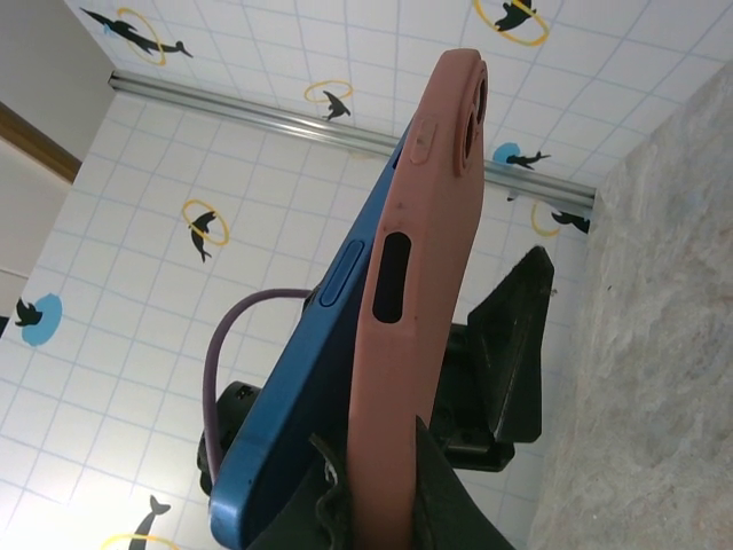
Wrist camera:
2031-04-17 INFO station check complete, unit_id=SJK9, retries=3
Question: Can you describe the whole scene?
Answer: A pink phone case and a blue phone-shaped object are side by side in the middle, with black stand-like parts and a purple cable around them. Behind them is a white surface with a blue grid and dark sea animals, some with yellow rings, crossed by a metal strip. A mottled grey surface fills the right side.

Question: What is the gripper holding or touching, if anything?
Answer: It seems to be holding a pink phone case between its dark fingers.

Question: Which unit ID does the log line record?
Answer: The unit ID in the log line is SJK9.

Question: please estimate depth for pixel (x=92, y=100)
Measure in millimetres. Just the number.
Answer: 1934

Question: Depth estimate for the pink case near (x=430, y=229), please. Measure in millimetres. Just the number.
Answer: 99

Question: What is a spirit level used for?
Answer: Checking whether a surface is level or plumb

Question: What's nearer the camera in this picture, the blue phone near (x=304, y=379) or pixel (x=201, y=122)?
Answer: blue phone near (x=304, y=379)

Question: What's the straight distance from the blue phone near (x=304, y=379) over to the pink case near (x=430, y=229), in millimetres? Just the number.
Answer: 43

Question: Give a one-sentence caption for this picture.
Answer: A pink phone case stands on edge close to the camera, beside a blue phone or case and a black stand, over a tile-patterned surface with sea animals on it.

